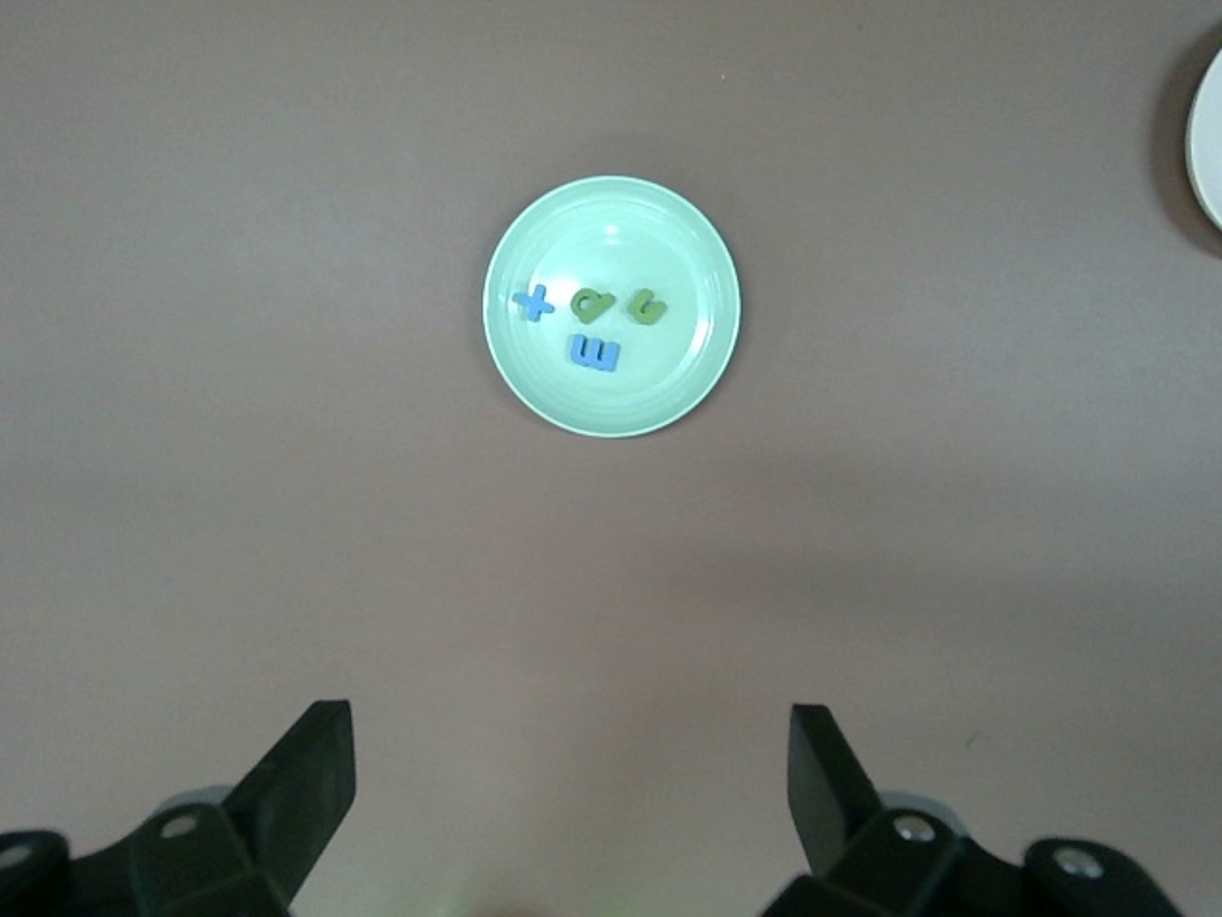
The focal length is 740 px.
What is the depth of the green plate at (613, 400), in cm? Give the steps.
Actual span ≈ 19.9 cm
Edge pixels: (554, 422), (669, 192)
Span in pixels = √((669 − 554)² + (422 − 192)²) = 257 px
Depth = focal length × actual span ÷ span in pixels = 740 × 19.9 ÷ 257 = 57.3 cm
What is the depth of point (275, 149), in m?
0.582
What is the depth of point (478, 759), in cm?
65.9
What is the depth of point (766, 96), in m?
0.576
